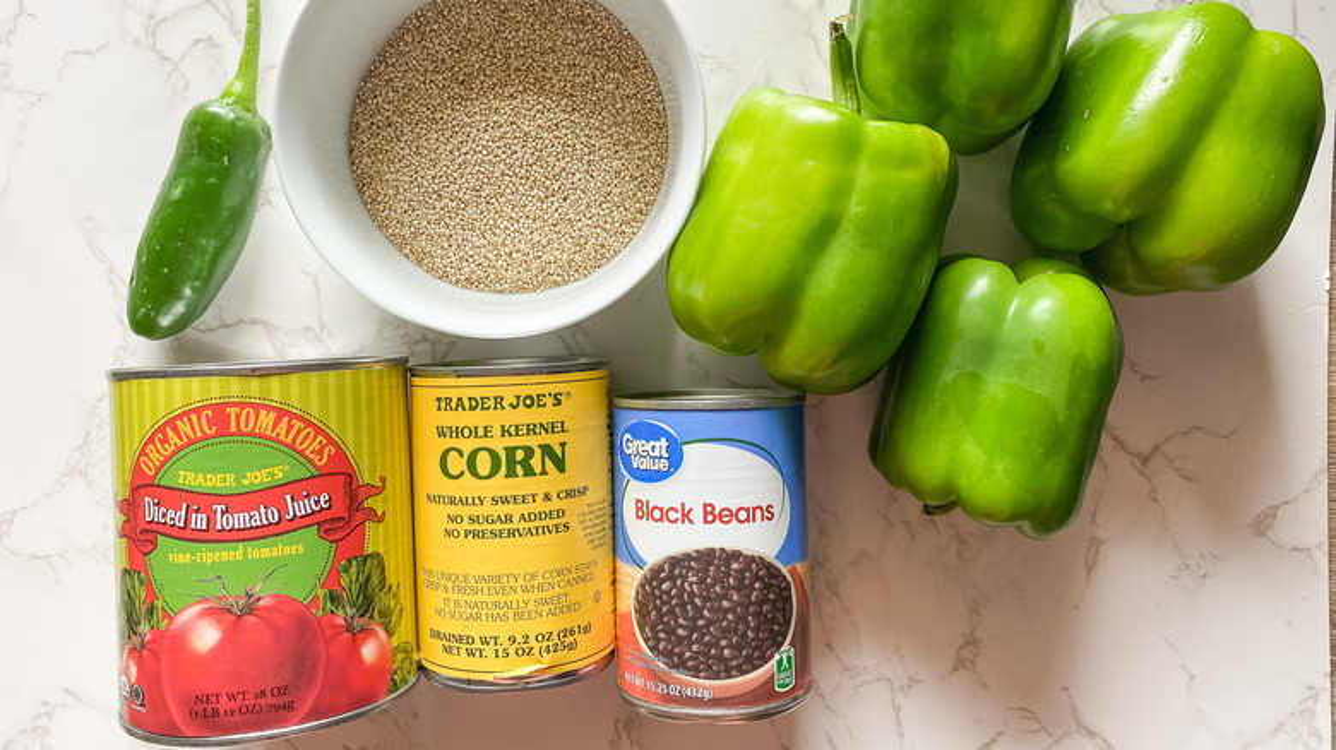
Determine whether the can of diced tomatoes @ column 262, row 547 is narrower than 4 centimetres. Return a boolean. False
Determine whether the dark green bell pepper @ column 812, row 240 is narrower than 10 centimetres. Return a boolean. True
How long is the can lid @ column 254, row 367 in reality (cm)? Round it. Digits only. 10
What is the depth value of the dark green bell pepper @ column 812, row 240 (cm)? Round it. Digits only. 37
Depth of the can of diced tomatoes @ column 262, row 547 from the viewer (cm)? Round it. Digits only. 35
